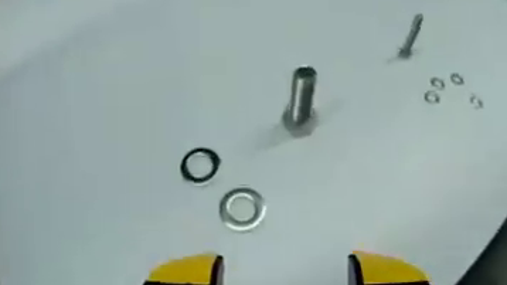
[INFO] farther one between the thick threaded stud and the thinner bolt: the thinner bolt
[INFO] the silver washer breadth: 1.5 inches
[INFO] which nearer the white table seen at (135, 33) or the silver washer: the silver washer
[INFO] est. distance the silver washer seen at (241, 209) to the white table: 10.9 inches
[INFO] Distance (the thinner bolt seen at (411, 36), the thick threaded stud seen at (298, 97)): 6.8 inches
